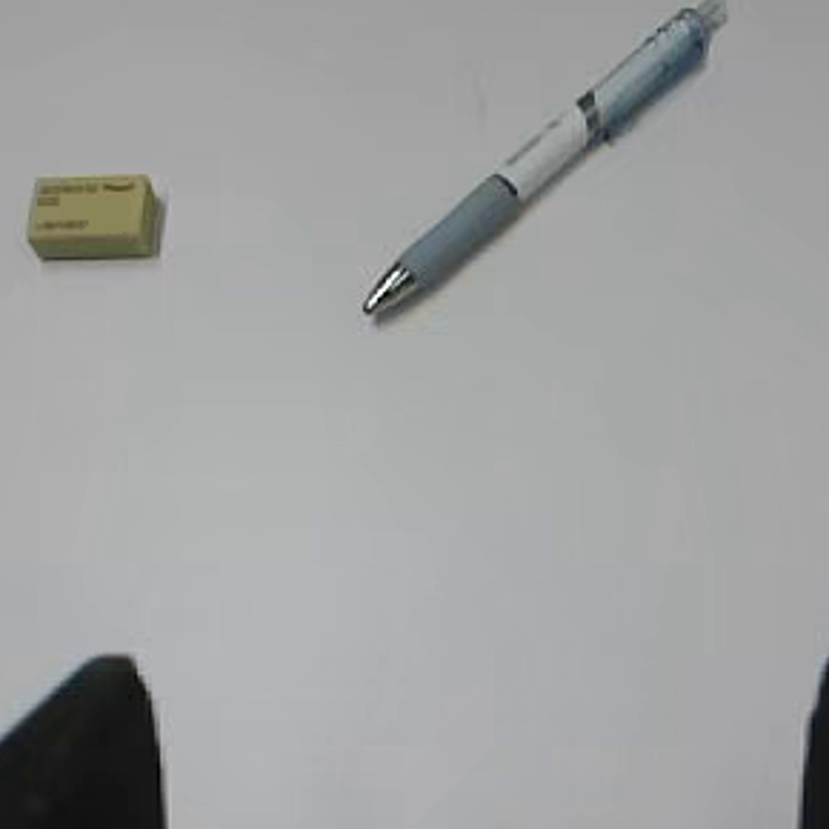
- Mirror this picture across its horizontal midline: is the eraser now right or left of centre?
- left
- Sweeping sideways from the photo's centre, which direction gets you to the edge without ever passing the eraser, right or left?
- right
